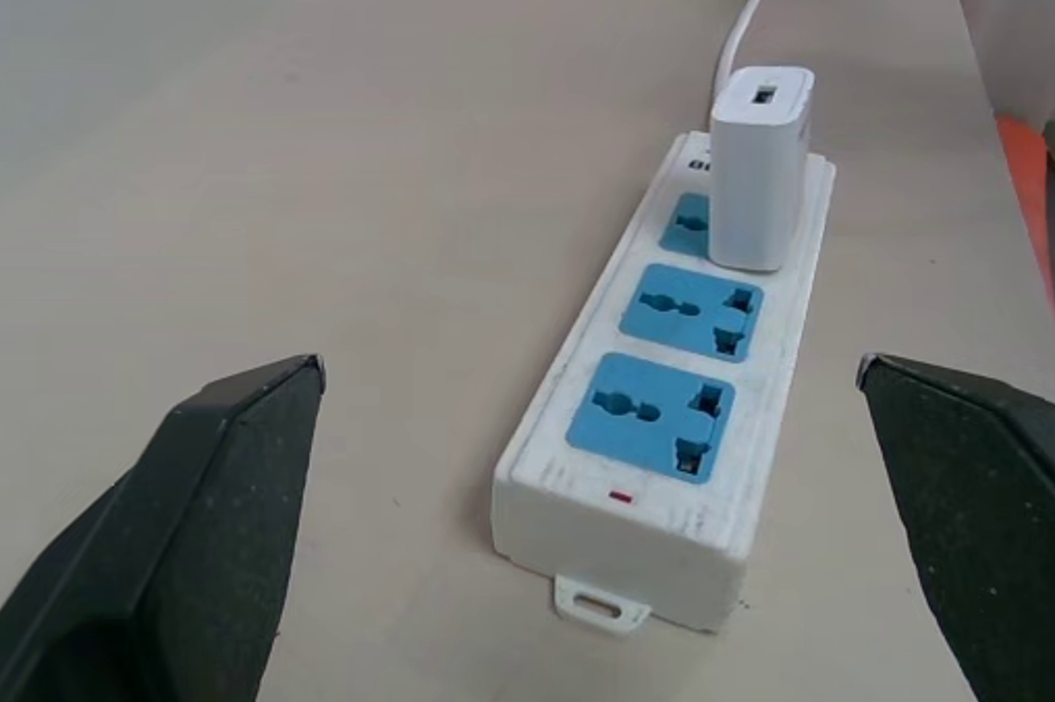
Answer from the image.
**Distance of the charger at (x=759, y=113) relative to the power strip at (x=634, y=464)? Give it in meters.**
Around 0.096 m.

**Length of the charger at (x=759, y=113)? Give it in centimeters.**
Around 5.5 cm.

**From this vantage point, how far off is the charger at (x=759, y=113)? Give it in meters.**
Around 0.208 m.

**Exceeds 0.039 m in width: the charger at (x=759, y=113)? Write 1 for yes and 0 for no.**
0

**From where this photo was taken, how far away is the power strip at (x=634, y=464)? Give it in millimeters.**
Around 179 mm.

